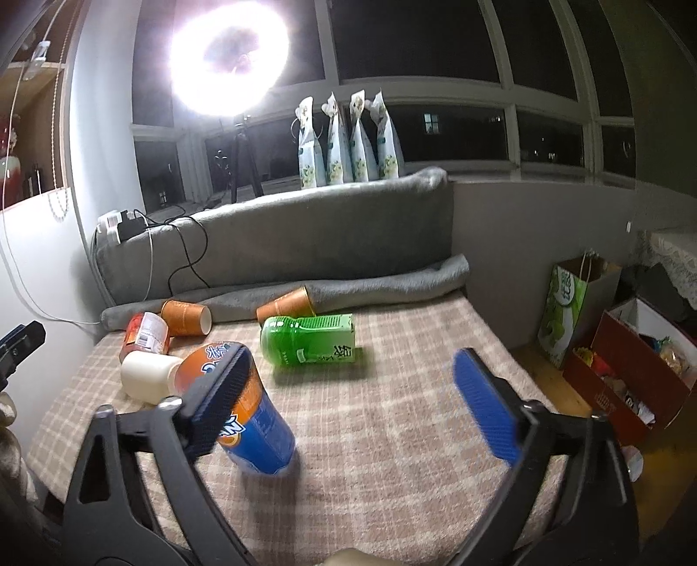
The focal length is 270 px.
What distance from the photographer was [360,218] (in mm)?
461

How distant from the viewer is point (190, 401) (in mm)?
65

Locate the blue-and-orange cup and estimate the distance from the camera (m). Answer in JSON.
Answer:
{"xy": [257, 431], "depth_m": 0.167}

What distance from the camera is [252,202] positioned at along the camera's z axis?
0.463 m

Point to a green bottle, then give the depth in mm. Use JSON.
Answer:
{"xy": [309, 339], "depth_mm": 320}

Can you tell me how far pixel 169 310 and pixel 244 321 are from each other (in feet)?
0.489

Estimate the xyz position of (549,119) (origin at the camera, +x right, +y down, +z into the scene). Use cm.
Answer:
(115.5, -90.0, 102.7)

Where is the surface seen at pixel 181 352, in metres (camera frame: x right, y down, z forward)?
(-0.298, 0.137, 0.394)

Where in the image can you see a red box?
(631, 361)

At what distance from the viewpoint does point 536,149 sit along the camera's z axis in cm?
111.0

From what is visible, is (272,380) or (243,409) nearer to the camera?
(243,409)

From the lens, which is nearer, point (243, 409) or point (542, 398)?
point (243, 409)

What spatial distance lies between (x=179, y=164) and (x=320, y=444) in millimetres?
1328

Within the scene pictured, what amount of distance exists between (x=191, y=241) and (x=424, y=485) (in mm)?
534

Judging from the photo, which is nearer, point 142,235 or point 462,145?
point 142,235

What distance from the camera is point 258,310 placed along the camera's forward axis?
0.393 metres

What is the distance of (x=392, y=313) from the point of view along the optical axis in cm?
43.4

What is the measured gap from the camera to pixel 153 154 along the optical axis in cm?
83.3

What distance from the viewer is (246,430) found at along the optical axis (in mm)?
162

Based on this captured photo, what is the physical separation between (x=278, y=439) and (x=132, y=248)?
55.1 centimetres

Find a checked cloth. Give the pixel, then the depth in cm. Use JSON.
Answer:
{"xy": [392, 413], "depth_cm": 25.3}

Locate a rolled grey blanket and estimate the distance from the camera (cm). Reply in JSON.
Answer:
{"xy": [392, 278], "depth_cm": 44.6}

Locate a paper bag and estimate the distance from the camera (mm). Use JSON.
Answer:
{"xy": [566, 313], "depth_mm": 467}
